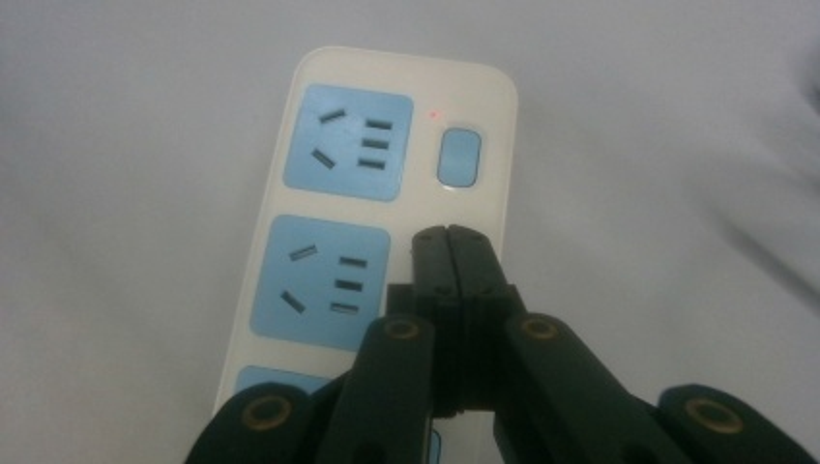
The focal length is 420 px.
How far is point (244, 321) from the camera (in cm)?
11.6
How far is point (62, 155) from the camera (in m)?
0.158
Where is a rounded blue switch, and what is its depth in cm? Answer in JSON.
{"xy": [459, 157], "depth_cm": 12.6}
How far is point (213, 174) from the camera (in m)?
0.156
